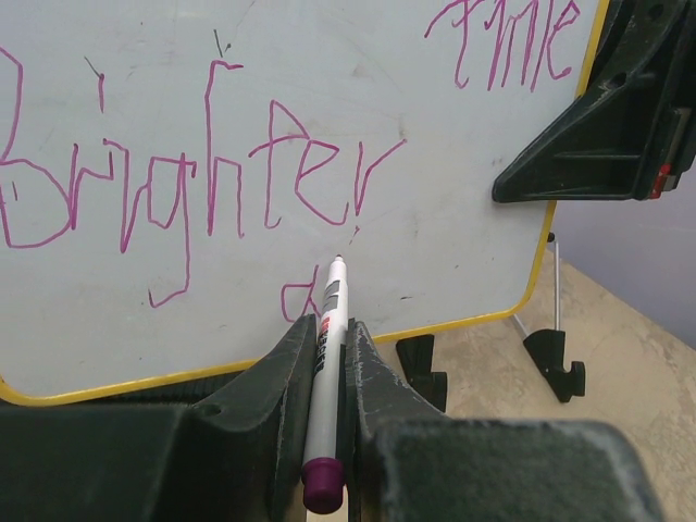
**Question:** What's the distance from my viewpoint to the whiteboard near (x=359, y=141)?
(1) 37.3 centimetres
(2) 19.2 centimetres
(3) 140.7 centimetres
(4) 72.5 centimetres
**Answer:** 2

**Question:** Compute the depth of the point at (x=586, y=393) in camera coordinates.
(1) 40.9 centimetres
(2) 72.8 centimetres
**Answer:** 1

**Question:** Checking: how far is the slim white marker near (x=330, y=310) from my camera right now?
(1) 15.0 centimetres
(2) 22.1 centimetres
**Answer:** 1

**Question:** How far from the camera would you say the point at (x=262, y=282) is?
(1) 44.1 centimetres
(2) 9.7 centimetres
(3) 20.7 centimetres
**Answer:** 3

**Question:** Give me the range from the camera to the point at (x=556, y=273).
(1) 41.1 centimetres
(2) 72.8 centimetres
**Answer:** 1

